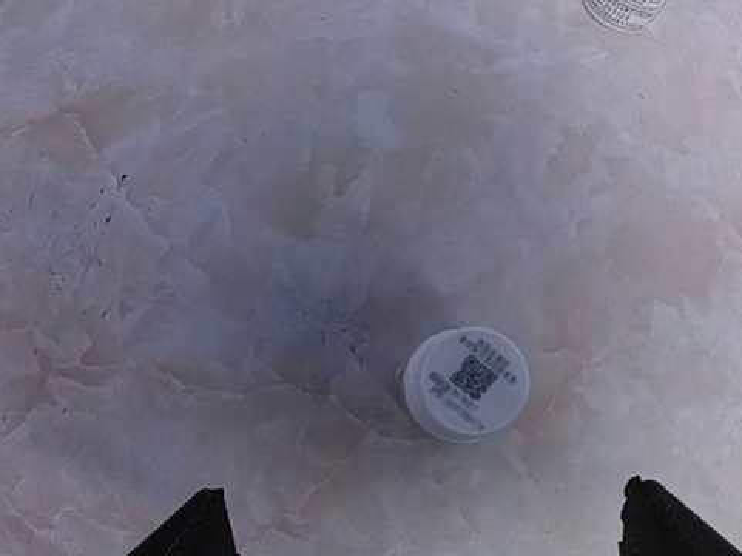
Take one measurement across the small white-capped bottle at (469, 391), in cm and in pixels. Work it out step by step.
Physical size ≈ 2.5 cm
Edges: (440, 332), (490, 433)
Size in the image = √((490 − 440)² + (433 − 332)²) = 113 px
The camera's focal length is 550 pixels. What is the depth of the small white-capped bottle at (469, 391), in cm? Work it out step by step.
Depth = focal length × physical size / size in the image = 550 × 2.5 / 113 = 12.2 cm
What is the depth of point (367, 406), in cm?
16.2
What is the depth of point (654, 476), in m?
0.166
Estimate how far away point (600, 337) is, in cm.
17.7
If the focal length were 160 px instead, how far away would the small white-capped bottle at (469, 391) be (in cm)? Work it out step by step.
Depth = focal length × physical size / size in the image = 160 × 2.5 / 113 = 3.5 cm
